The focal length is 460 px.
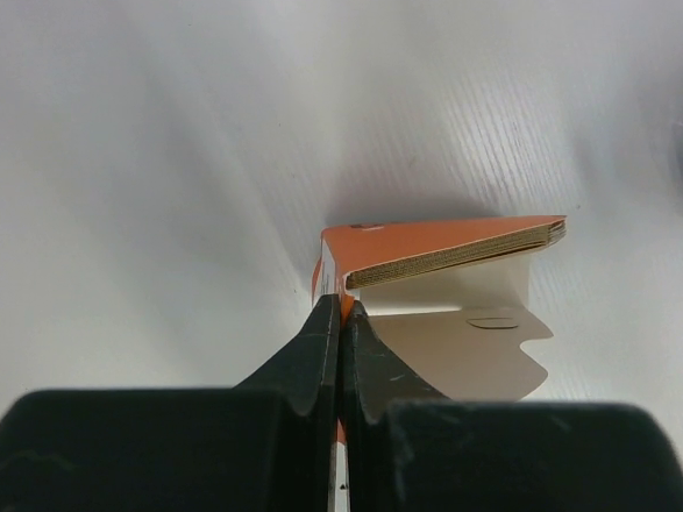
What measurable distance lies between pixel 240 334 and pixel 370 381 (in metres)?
0.212

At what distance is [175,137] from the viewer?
0.818ft

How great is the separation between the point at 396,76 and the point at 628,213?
0.175m

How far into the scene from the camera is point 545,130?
0.891 feet

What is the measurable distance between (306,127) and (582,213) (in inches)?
7.13

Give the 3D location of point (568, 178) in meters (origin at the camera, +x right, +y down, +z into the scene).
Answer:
(0.140, -0.048, 0.280)

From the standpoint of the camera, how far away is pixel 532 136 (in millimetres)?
272

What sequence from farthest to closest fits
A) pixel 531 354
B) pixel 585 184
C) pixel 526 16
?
pixel 531 354, pixel 585 184, pixel 526 16

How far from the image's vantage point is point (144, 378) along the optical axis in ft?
0.924

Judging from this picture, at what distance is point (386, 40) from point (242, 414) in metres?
0.255

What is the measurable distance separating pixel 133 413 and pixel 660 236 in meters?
0.348

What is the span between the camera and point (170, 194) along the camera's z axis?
0.842ft

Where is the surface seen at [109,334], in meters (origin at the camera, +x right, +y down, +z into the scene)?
(-0.140, 0.047, 0.272)

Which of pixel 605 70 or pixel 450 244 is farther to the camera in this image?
pixel 605 70

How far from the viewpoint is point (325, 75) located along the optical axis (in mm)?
250

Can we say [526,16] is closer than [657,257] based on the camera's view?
Yes

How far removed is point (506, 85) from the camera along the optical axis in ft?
0.861

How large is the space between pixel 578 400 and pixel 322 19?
0.297m

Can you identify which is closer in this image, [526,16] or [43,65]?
[43,65]

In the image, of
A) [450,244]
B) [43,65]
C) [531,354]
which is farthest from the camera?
[531,354]

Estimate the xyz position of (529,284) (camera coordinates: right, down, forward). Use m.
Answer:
(0.122, 0.018, 0.295)

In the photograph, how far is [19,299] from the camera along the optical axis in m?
0.261

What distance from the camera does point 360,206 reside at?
0.270 metres
